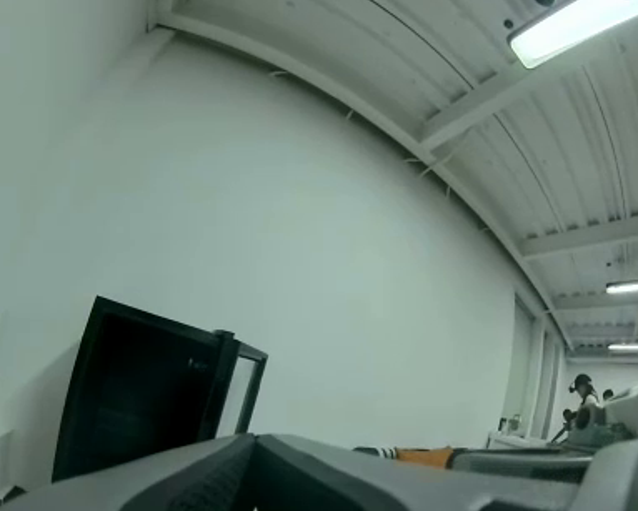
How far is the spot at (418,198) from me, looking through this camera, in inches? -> I'd say 79.0 in.
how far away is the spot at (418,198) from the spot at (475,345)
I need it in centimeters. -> roughly 131.5 cm
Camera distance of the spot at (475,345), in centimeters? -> It's 203.2 cm away.
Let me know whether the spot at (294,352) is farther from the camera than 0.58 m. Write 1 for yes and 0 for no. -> 1
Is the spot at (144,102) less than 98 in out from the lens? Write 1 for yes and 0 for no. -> 1
